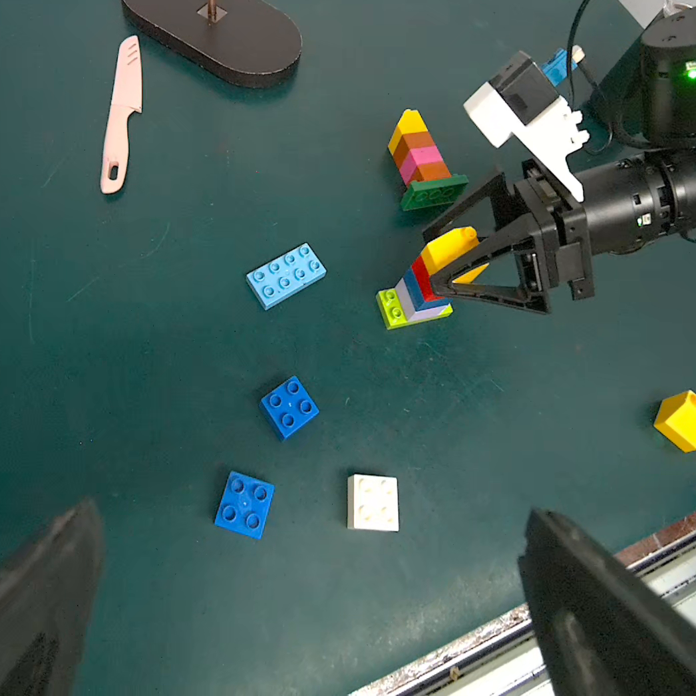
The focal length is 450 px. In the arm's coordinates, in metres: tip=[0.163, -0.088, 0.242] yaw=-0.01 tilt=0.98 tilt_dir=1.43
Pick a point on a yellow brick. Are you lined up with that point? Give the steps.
Yellow brick: pixel (690, 422)
Going straight down, the gripper lands at: (246, 542)
Error right in the picture ~ 0.362 m
Error up in the picture ~ 0.081 m
Picture right, in the arm's axes = (cos(yaw), sin(yaw)) = (cos(-0.01), sin(-0.01)) = (1.000, -0.010)
Picture up, in the arm's axes = (-sin(yaw), cos(yaw)) = (0.010, 1.000)
Move = error right * picture right + error up * picture up = 0.362 * (1.000, -0.010) + 0.081 * (0.010, 1.000) = (0.363, 0.077) m
Goal = tip + move = (0.163, -0.088) + (0.363, 0.077) = (0.526, -0.011) m
Length of the move = sqrt(0.363**2 + 0.077**2) = 0.371 m
Lined up (within 0.02 m)? 0.371 >= 0.02, so no
